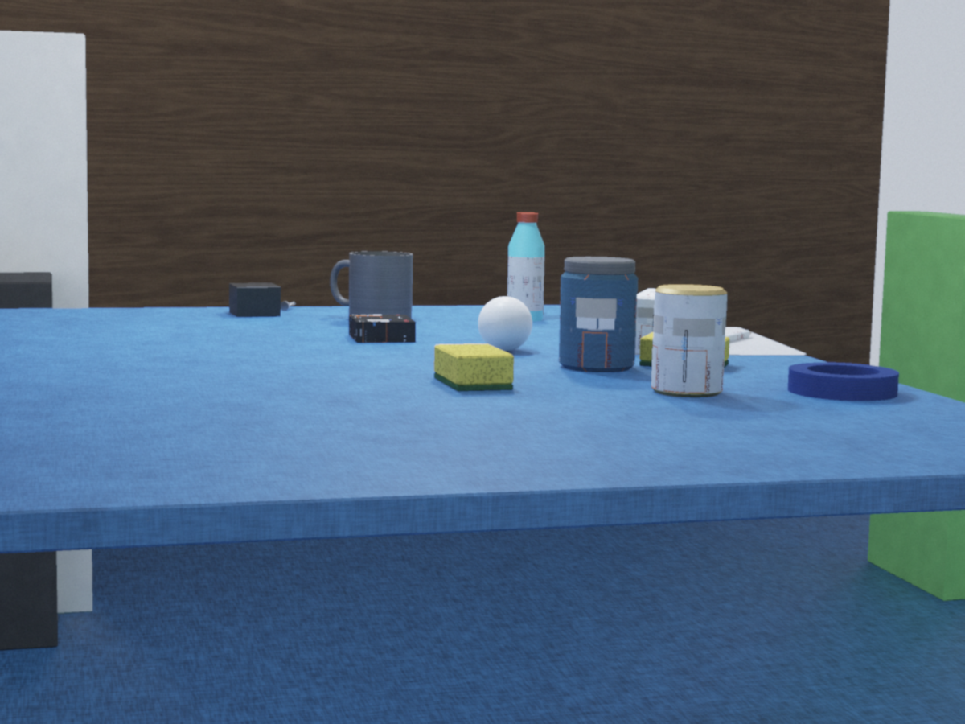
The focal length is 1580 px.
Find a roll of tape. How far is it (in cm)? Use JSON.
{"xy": [843, 386], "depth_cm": 161.7}
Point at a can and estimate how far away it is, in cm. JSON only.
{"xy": [688, 340], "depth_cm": 160.5}
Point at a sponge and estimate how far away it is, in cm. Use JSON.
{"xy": [474, 367], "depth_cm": 162.5}
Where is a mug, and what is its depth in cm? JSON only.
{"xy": [376, 283], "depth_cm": 218.7}
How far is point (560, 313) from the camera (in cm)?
180.3
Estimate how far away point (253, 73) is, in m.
5.14
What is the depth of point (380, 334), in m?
2.00
